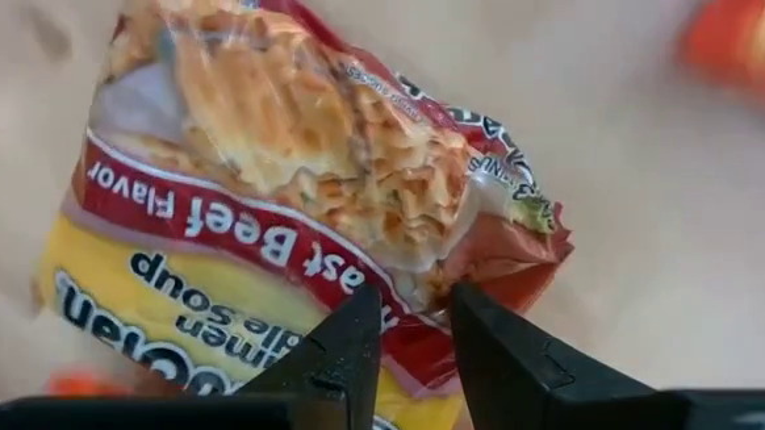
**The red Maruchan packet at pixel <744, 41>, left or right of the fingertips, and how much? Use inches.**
right: 2.9

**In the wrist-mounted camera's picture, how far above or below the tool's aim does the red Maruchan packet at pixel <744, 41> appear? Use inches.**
up: 2.5

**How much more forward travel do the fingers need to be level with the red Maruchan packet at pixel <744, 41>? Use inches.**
0.6

